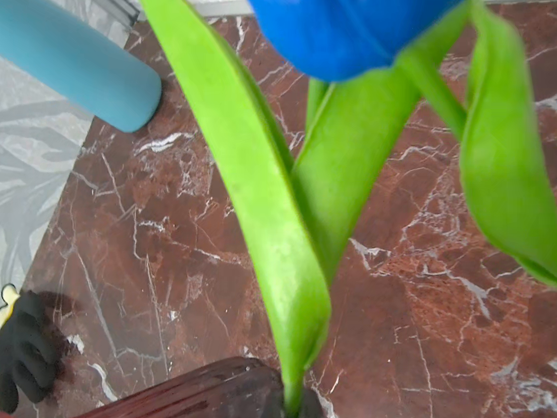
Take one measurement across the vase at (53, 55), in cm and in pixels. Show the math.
True span ≈ 8.4 cm
Endpoints: (38, 80), (78, 19)
Apparent span = sqrt((78 - 38)^2 + (80 - 19)^2) = 73 px
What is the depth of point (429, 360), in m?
0.241
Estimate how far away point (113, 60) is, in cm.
43.9
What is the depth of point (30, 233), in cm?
64.9
